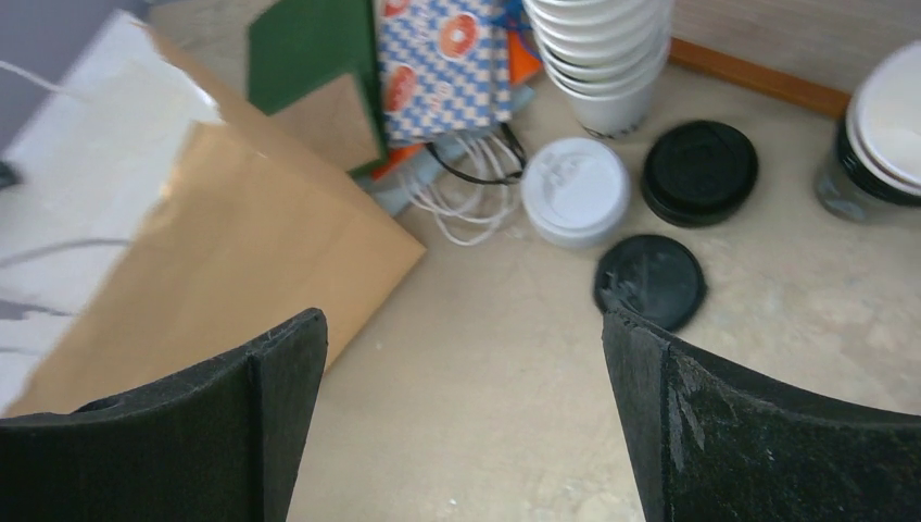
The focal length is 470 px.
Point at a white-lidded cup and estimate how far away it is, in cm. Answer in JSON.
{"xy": [576, 190], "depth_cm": 39.6}
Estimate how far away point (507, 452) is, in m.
0.429
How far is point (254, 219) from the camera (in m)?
0.310
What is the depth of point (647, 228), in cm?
41.8
